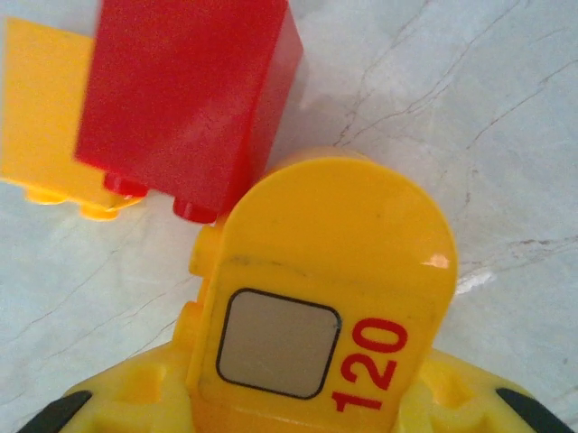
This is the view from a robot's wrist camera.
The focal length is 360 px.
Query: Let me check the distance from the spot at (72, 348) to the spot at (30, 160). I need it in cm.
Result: Close to 6.4 centimeters.
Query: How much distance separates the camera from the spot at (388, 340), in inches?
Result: 2.4 inches or so.
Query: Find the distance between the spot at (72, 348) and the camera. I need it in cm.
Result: Somewhere near 11.4 centimeters.
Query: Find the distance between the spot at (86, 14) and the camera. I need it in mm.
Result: The spot at (86, 14) sits about 91 millimeters away.
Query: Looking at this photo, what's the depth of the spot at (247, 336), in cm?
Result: The depth is 6.1 centimeters.
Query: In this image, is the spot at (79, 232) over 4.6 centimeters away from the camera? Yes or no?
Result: yes
